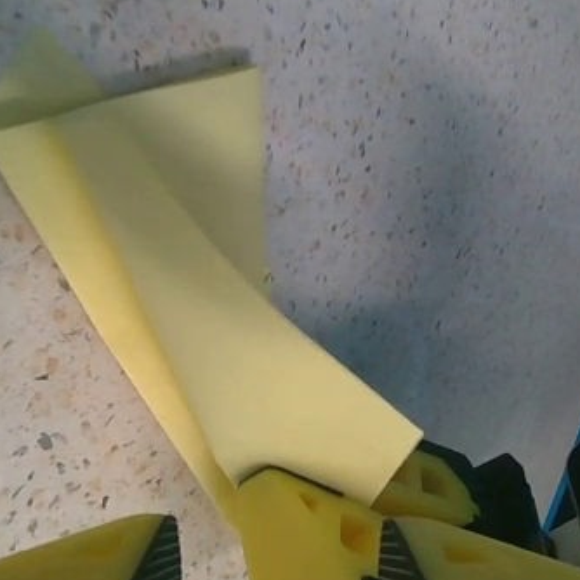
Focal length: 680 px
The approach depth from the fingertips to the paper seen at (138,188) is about 69 mm.
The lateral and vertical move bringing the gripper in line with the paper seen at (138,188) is 30 mm left and 29 mm up.
